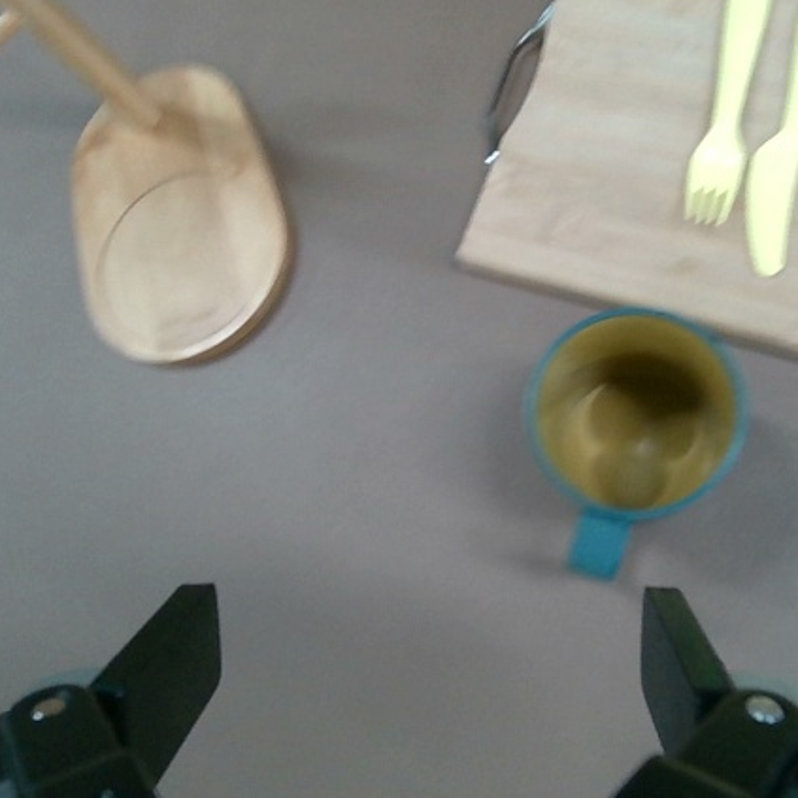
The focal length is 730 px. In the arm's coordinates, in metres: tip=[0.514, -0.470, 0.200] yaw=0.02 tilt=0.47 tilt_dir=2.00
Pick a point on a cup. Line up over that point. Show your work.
Cup: at (636, 419)
Going straight down, the gripper lands at: (542, 617)
Offset right in the picture: about 0.053 m
Offset up in the picture: about 0.091 m
Picture right, in the arm's axes = (cos(yaw), sin(yaw)) = (cos(0.02), sin(0.02)) = (1.000, 0.020)
Picture up, in the arm's axes = (-sin(yaw), cos(yaw)) = (-0.020, 1.000)
Move = offset right * picture right + offset up * picture up = 0.053 * (1.000, 0.020) + 0.091 * (-0.020, 1.000) = (0.051, 0.092) m
Goal = tip + move = (0.514, -0.470) + (0.051, 0.092) = (0.565, -0.378) m
Distance to move = sqrt(0.051^2 + 0.092^2) = 0.105 m
Lined up before the move (within 0.02 m)? 0.105 >= 0.02, so no
